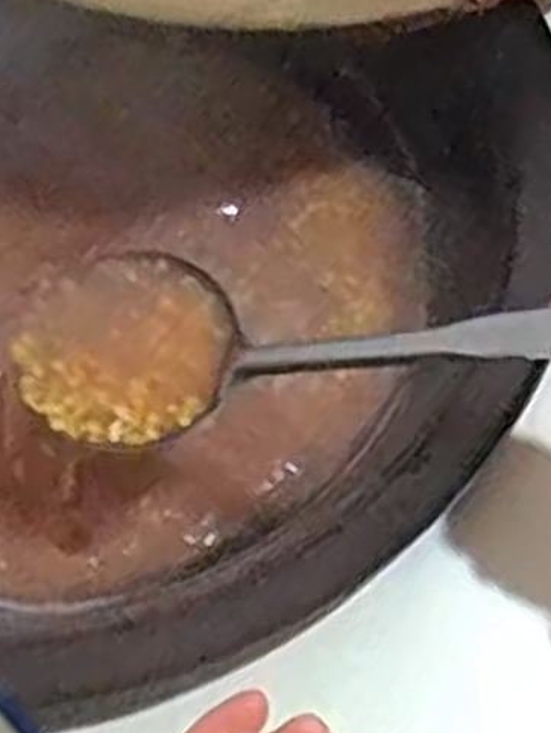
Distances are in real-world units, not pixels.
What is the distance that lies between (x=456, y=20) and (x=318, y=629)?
33.2 cm

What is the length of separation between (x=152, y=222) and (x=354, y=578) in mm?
334

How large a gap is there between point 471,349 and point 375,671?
160mm

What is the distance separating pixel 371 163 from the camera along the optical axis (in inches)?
30.82

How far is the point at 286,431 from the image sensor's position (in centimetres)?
71.8

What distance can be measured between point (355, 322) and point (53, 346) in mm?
211

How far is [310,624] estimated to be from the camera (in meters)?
0.566

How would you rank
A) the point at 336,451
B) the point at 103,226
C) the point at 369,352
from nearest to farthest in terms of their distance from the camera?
the point at 369,352 < the point at 336,451 < the point at 103,226

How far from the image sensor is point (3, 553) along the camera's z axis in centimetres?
67.5

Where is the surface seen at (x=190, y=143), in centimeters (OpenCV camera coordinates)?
(-6.0, -15.7, 82.8)

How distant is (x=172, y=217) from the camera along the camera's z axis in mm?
811

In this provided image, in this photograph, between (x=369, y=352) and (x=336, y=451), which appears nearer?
(x=369, y=352)

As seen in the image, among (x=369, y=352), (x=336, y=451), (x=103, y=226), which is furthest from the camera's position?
(x=103, y=226)

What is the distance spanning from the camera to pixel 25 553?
2.217 ft

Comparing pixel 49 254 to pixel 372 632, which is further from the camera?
pixel 49 254

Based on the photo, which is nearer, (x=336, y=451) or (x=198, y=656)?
(x=198, y=656)

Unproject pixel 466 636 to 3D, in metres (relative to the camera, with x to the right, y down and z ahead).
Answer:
(0.089, 0.124, 0.553)

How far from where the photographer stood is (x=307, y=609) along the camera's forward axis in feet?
1.866

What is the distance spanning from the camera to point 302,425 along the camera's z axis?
28.32 inches

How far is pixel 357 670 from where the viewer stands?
1.819 feet

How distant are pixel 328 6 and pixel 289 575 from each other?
0.984ft

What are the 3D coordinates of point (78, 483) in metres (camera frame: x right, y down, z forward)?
(-0.111, 0.066, 0.688)
